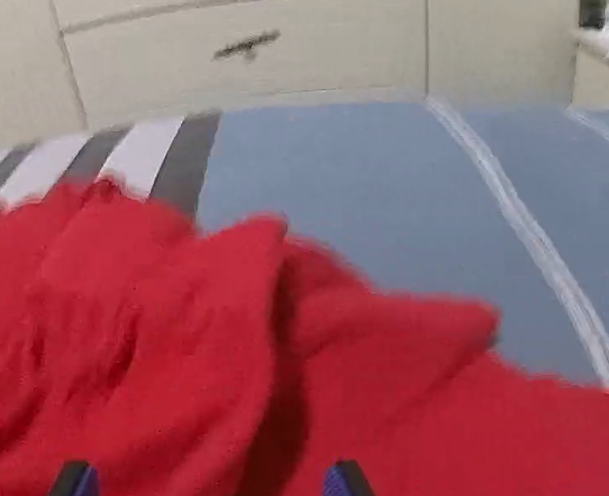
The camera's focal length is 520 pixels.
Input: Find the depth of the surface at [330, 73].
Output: 112.6 centimeters
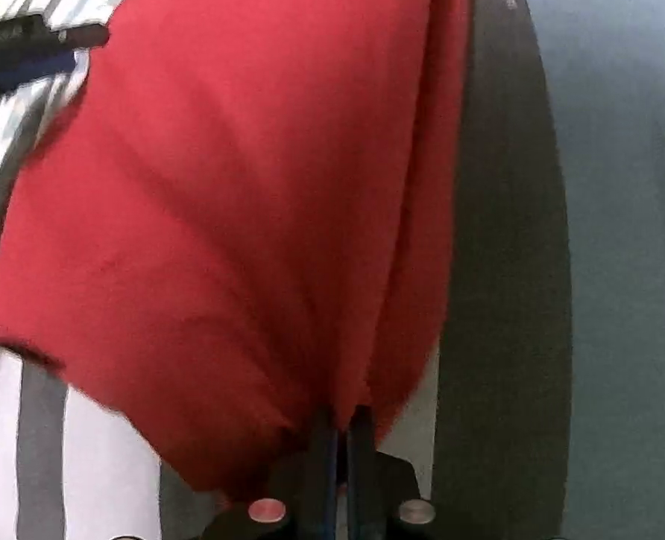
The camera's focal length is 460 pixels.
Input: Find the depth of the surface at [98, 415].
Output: 16.6 centimeters
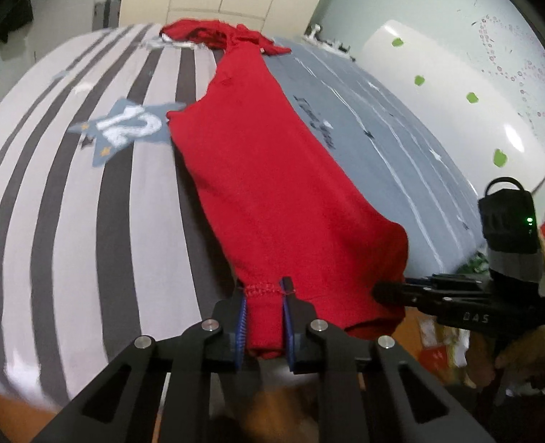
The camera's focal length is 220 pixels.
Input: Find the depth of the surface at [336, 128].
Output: 43.9 centimeters
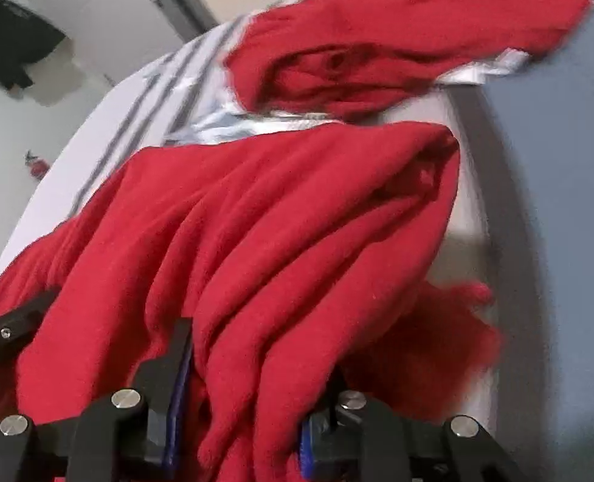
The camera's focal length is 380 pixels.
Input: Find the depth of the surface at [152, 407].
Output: 7.3 centimeters
